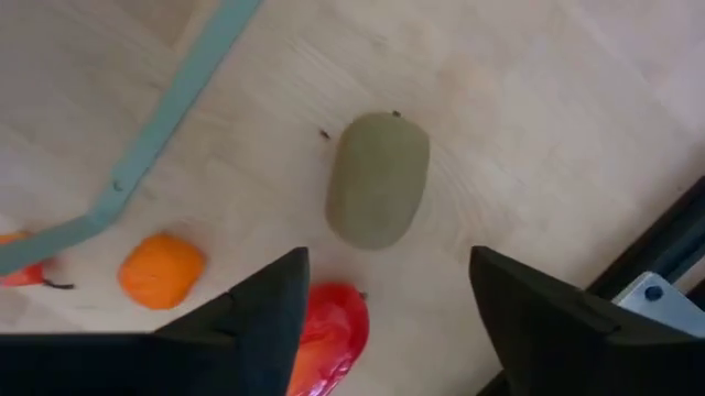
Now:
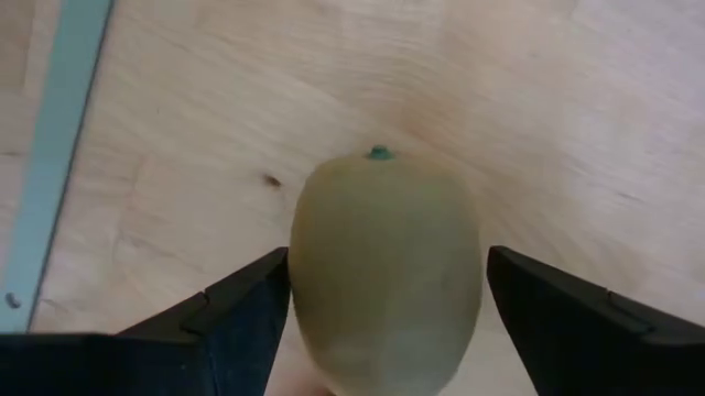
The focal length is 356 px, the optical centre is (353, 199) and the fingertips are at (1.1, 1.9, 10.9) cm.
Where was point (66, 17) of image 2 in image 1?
[220, 10]
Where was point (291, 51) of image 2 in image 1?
[352, 61]
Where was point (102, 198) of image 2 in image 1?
[208, 126]
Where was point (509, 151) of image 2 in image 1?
[460, 142]
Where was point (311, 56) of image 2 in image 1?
[363, 67]
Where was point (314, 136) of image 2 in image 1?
[353, 111]
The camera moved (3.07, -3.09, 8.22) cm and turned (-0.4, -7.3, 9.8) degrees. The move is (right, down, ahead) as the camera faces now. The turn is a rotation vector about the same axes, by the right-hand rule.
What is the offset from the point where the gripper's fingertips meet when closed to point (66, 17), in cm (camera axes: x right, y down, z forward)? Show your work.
Match in image 1: (220, 10)
Lens distortion: small
Corrected for the turn = (220, 10) rotated by (0.4, 7.3, -9.8) degrees = (240, 36)
Disparity in x = 240 - 66 = 174 px
Pixels from centre = 240 - 353 = -113 px
Depth = (focal length * move right - pixels from centre * move ahead) / disparity = (356 * 3.07 - (-113) * 8.22) / 174 = (1092.92 - (-928.86)) / 174 = 2021.78 / 174 = 11.6 cm
Right of the camera: about -9.5 cm
Down from the camera: about -6.0 cm
Offset = (right, down, depth) - fingertips = (-9.5, -6.0, 11.6) - (1.1, 1.9, 10.9) = (-10.6, -7.9, 0.7) cm
Would closing now pinch that exact spot? no
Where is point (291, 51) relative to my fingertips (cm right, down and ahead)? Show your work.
Match in image 1: (352, 61)
Lens distortion: small
Corrected for the turn = (352, 61) rotated by (0.4, 7.3, -9.8) degrees = (373, 56)
Disparity in x = 373 - 291 = 82 px
Pixels from centre = 373 - 353 = 20 px
Depth = (focal length * move right - pixels from centre * move ahead) / disparity = (356 * 3.07 - 20 * 8.22) / 82 = (1092.92 - 164.4) / 82 = 928.52 / 82 = 11.3 cm
Right of the camera = (x - centre x) * depth / focal length = (291 - 353) * 11.3 / 356 = -2.0 cm
Down from the camera = (y - centre y) * depth / focal length = (51 - 199) * 11.3 / 356 = -4.7 cm
Offset = (right, down, depth) - fingertips = (-2.0, -4.7, 11.3) - (1.1, 1.9, 10.9) = (-3.1, -6.6, 0.4) cm
Would closing now pinch that exact spot? no
